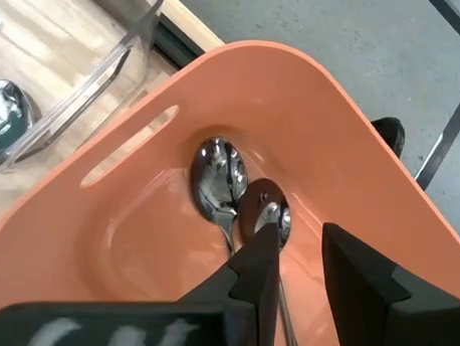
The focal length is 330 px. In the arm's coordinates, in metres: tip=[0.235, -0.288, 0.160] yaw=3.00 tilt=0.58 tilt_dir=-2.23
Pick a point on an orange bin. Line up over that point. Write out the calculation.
Orange bin: at (367, 151)
Spot straight below the gripper: (223, 232)
Gap right in the picture ~ 0.062 m
Gap up in the picture ~ 0.046 m
Picture right, in the arm's axes = (cos(yaw), sin(yaw)) = (cos(3.00), sin(3.00)) = (-0.990, 0.141)
Picture up, in the arm's axes = (-sin(yaw), cos(yaw)) = (-0.141, -0.990)
Move = gap right * picture right + gap up * picture up = 0.062 * (-0.990, 0.141) + 0.046 * (-0.141, -0.990) = (-0.068, -0.037) m
Target = tip + move = (0.235, -0.288) + (-0.068, -0.037) = (0.167, -0.325) m
Distance to move = sqrt((-0.068)**2 + (-0.037)**2) = 0.077 m
Already lined up (within 0.02 m)? 0.077 >= 0.02, so no
